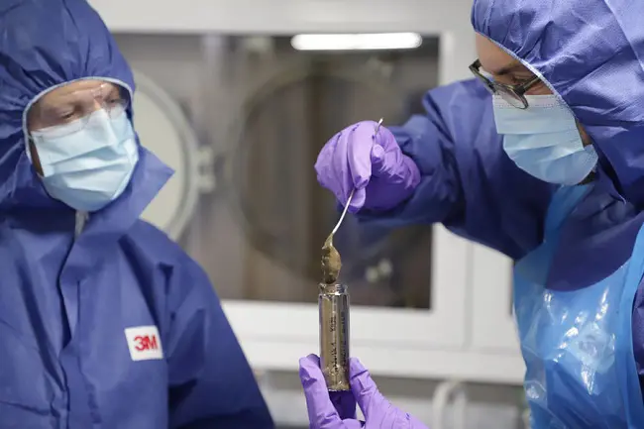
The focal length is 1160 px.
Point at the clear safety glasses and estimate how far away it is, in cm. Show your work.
Location: (77, 109)
Endpoints: (30, 123), (128, 94)
Span in the image = sqrt((128 - 30)^2 + (123 - 94)^2) = 102 px
Physical span: about 12.8 cm
Distance = focal length * physical span / span in the image = 1160 * 12.8 / 102 = 145.6 cm
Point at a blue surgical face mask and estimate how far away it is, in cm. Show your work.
Location: (87, 160)
Endpoints: (43, 183), (134, 134)
Span in the image = sqrt((134 - 43)^2 + (183 - 134)^2) = 103 px
Physical span: about 13.0 cm
Distance = focal length * physical span / span in the image = 1160 * 13.0 / 103 = 146.4 cm
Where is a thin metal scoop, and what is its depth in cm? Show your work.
Location: (328, 243)
Endpoints: (324, 280), (381, 118)
Span in the image = sqrt((381 - 324)^2 + (280 - 118)^2) = 172 px
Physical span: about 19.2 cm
Distance = focal length * physical span / span in the image = 1160 * 19.2 / 172 = 129.5 cm
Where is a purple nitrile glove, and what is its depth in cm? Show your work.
Location: (367, 168)
Endpoints: (322, 150), (414, 188)
Span in the image = sqrt((414 - 322)^2 + (188 - 150)^2) = 100 px
Physical span: about 12.2 cm
Distance = focal length * physical span / span in the image = 1160 * 12.2 / 100 = 141.5 cm
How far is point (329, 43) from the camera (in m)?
2.002
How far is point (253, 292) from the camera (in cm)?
212.1
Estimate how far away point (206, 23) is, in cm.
199.1
